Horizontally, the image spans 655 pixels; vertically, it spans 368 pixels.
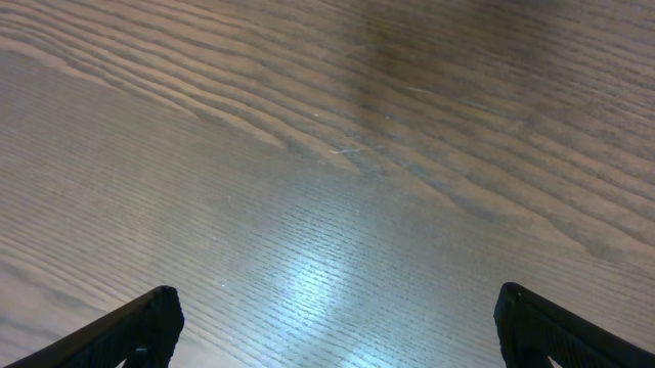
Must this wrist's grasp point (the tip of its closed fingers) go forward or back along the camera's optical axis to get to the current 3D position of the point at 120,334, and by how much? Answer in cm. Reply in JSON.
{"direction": "back", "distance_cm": 2.6}

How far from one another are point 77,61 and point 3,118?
0.091m

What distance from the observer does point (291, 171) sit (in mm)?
252

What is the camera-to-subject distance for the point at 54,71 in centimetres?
27.9

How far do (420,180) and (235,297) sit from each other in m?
0.173

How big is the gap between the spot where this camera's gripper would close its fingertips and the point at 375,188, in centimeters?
15.4

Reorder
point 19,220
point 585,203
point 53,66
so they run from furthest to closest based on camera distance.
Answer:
1. point 19,220
2. point 53,66
3. point 585,203

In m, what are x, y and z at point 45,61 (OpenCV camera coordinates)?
(-0.242, -0.105, 0.280)

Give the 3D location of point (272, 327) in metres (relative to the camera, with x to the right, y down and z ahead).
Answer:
(-0.046, 0.115, 0.266)

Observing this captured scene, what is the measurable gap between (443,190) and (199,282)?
0.207 meters

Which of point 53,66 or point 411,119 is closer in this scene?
point 411,119

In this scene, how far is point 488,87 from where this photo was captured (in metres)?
0.224

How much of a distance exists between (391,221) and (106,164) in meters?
0.240

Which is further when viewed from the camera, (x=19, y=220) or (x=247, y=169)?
(x=19, y=220)

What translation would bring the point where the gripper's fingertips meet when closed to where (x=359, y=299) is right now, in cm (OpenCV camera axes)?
(2.3, 5.3, 15.6)

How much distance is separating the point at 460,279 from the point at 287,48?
0.210 metres

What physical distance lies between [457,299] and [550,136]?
0.129 metres

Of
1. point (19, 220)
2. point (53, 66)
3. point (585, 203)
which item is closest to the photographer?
point (585, 203)

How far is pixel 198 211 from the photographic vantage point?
10.55 inches

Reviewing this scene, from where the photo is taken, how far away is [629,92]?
0.210 m

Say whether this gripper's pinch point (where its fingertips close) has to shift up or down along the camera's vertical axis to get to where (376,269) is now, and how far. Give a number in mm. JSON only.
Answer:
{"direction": "down", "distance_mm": 29}

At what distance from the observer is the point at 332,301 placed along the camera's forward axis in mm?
255

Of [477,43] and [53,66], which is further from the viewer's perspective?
[53,66]

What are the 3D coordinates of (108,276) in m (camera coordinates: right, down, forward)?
(-0.194, 0.080, 0.288)

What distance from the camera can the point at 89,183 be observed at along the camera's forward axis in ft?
0.929

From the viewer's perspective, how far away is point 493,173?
0.228m

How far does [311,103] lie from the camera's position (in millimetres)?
245
